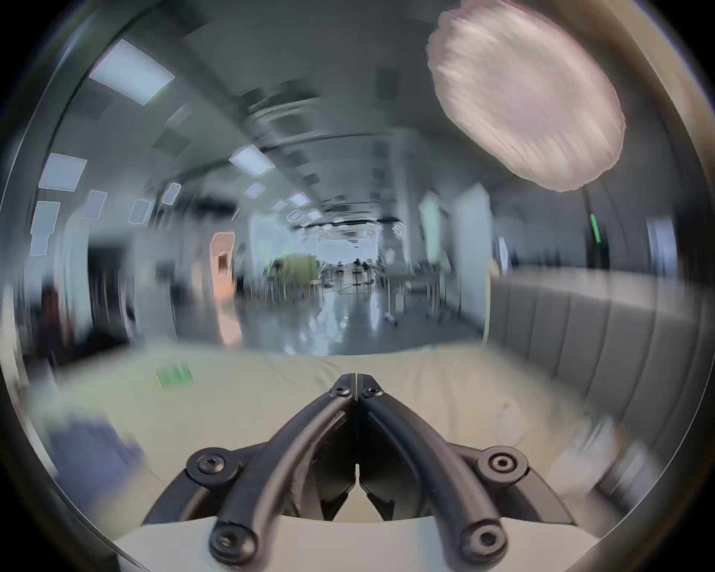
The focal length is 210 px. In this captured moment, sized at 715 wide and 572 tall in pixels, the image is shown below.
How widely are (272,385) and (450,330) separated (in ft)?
8.225

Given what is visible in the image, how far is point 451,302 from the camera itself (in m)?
3.702

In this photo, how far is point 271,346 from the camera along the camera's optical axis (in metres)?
2.329

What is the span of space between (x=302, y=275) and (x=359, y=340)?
174.73 inches

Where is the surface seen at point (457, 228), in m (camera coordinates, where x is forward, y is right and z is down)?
(3.236, 1.676, -0.982)

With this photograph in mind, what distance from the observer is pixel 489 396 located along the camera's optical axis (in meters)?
0.534

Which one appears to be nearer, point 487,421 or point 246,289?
point 487,421

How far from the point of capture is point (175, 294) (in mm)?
5339

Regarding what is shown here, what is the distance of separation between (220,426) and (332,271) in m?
6.292

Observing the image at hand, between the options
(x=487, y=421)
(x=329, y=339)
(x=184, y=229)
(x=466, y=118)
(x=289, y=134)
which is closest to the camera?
(x=487, y=421)

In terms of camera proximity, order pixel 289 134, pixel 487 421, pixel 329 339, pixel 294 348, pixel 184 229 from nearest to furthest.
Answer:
pixel 487 421 → pixel 294 348 → pixel 329 339 → pixel 289 134 → pixel 184 229

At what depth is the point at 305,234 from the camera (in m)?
6.321

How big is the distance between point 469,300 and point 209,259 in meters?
7.020

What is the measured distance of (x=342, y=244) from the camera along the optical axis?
6.637 meters

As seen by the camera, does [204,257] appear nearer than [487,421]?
No

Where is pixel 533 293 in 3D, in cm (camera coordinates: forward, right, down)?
(61.9, 66.1, 2.8)

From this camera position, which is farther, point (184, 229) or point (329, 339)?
point (184, 229)

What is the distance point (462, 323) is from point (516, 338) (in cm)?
238.1

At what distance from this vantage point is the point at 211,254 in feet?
18.459

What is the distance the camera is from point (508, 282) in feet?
2.523

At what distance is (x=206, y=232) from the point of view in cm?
551.6

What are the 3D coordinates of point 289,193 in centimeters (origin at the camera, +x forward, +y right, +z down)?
(606.9, -215.9, -292.6)

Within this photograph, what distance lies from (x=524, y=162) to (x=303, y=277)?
6.309 meters
